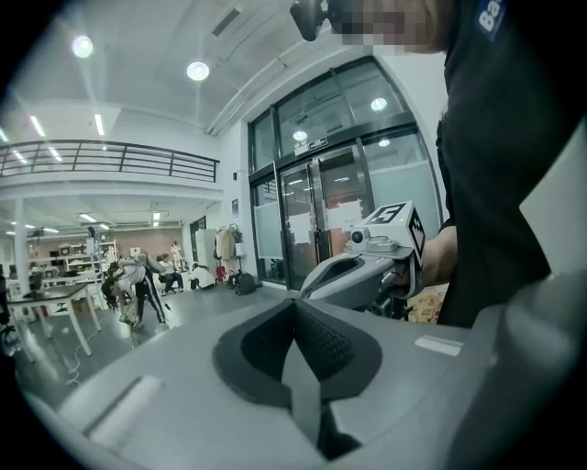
Can you tell me whether pixel (322, 180) or pixel (262, 116) is closer to the camera?
Pixel (322, 180).
Out of pixel (245, 143) and pixel (379, 162), which is closer in?
Pixel (379, 162).
please estimate depth for pixel (337, 243)
Report lengths in m.
About 2.08 metres.
what depth is pixel (213, 157) at
Report lengths in m.
About 3.50 metres.
